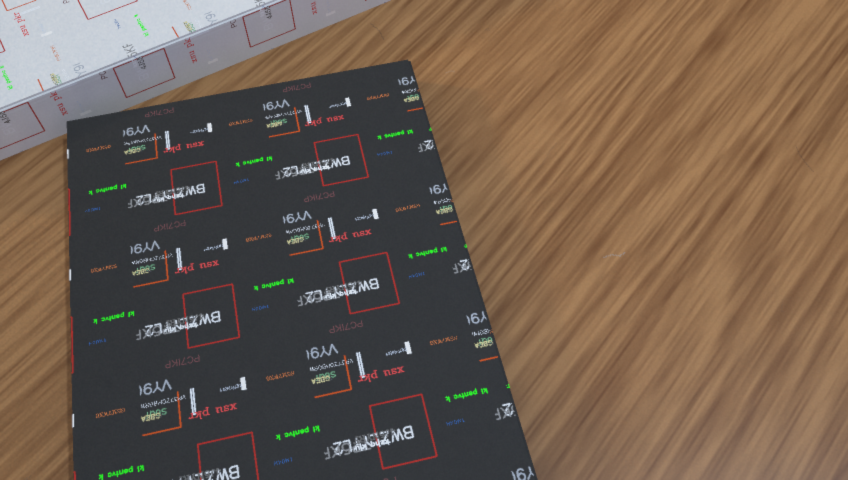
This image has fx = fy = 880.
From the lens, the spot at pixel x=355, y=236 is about 12.2 inches away.
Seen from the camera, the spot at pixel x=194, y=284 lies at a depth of 11.9 inches.
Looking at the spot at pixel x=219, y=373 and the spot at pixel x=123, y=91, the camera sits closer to the spot at pixel x=219, y=373.
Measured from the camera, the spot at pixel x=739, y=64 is 14.5 inches away.
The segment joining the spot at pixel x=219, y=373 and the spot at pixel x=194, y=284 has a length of 1.4 inches.
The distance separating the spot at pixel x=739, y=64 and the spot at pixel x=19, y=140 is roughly 11.6 inches.
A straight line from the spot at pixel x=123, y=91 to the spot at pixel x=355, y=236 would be 4.8 inches long.
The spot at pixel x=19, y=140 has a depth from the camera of 13.6 inches.
